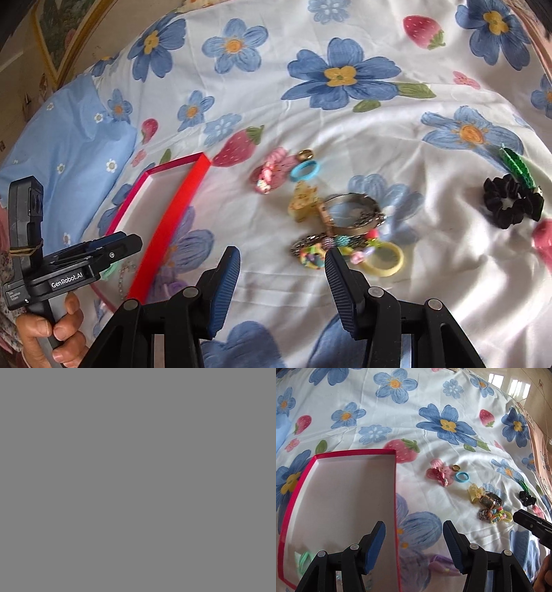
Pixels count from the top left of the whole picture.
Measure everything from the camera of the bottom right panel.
> Where along the depth axis is the white floral sheet near (451, 396), counting from the camera?
46.3 centimetres
> Where along the depth axis is pixel (385, 506), counting from the camera?
19.2 centimetres
> Where along the depth axis is pixel (459, 584), counting from the camera?
12.0 centimetres
